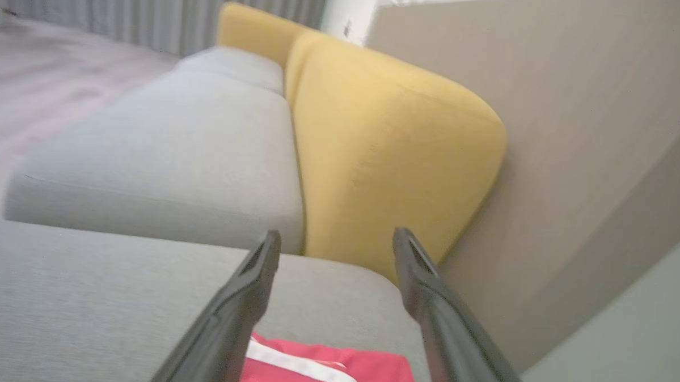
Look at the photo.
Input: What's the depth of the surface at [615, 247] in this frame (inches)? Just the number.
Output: 16
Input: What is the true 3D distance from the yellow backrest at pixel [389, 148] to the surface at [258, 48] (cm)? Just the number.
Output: 247
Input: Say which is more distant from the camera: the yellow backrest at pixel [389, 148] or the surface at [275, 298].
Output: yellow backrest at pixel [389, 148]
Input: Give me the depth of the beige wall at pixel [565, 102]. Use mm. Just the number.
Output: 499
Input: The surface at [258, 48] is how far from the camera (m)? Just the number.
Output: 2.52
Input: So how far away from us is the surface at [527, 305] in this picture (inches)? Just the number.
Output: 19
